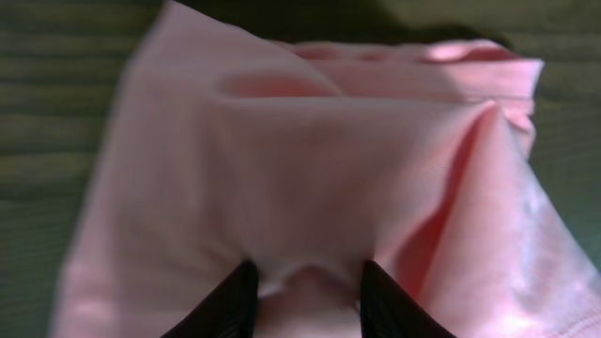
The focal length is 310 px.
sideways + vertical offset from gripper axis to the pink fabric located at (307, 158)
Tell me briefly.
Move 0.2 cm right and 2.6 cm up to align with the pink fabric located at (307, 158).
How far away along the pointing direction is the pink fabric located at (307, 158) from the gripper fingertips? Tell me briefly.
That'd be 3.2 cm.
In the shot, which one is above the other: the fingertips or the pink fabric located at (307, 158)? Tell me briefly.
In the shot, the pink fabric located at (307, 158) is above the fingertips.
